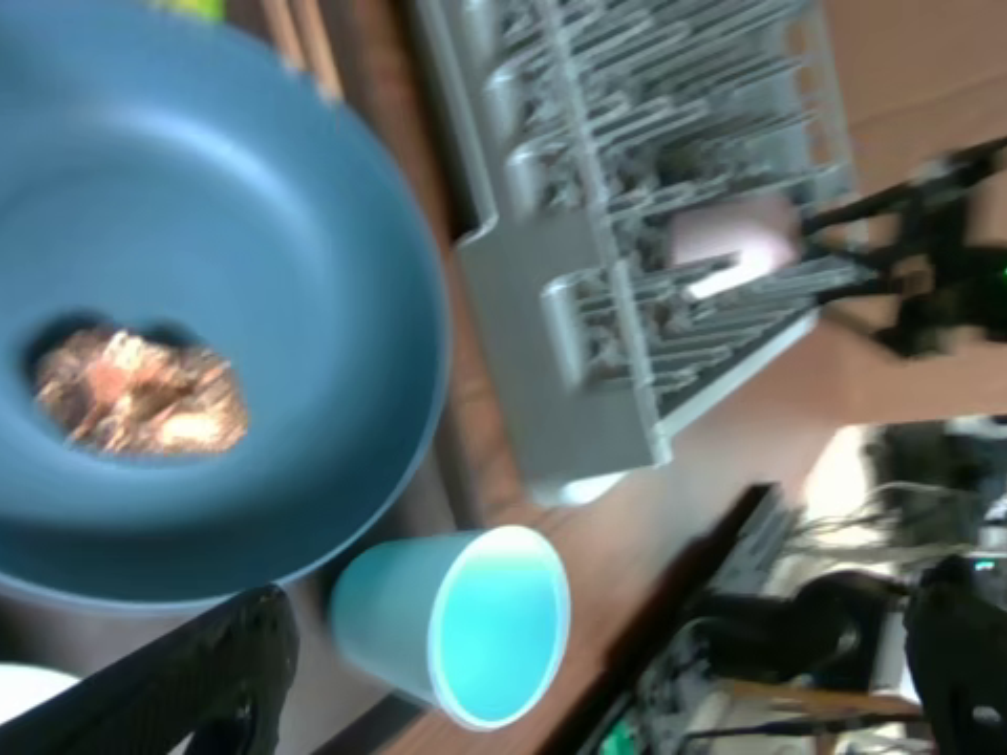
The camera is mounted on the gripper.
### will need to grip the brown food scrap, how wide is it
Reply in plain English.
Width-wise, the brown food scrap comes in at 4 centimeters.

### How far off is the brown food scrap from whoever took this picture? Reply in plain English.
The brown food scrap appears at a camera distance of 23 centimeters.

